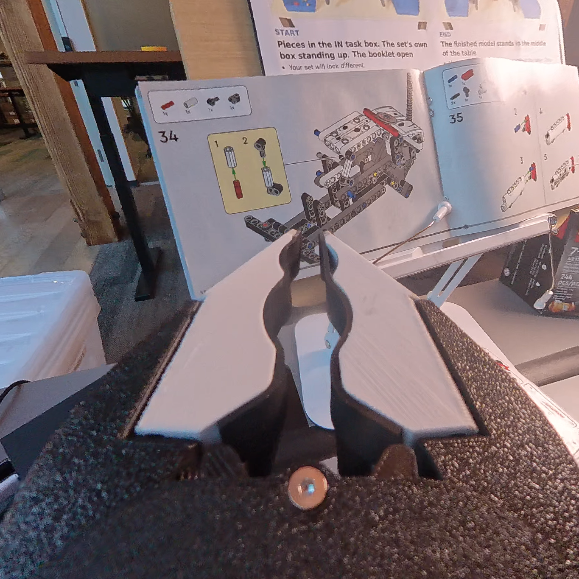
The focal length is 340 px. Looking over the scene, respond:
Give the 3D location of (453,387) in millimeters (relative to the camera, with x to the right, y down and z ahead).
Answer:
(35, 20, 71)

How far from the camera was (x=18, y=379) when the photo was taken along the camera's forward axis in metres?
0.770

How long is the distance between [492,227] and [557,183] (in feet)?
0.336

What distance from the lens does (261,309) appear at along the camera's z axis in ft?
0.311

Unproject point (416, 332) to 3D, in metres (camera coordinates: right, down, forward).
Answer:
(0.033, 0.011, 0.085)

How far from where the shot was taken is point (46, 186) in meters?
3.571

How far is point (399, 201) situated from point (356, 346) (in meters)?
0.185

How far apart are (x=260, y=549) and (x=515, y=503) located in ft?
0.131

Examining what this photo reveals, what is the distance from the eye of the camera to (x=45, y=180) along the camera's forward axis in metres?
3.709

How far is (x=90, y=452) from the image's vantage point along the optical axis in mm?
65

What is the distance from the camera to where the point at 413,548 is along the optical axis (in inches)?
1.83

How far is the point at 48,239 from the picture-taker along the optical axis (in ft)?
8.008

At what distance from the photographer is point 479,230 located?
24.9 centimetres

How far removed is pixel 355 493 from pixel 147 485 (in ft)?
0.111

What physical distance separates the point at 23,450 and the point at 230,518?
0.335m

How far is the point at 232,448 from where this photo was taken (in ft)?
0.224

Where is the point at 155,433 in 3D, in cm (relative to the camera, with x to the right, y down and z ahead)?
(-2.4, 2.6, 6.7)
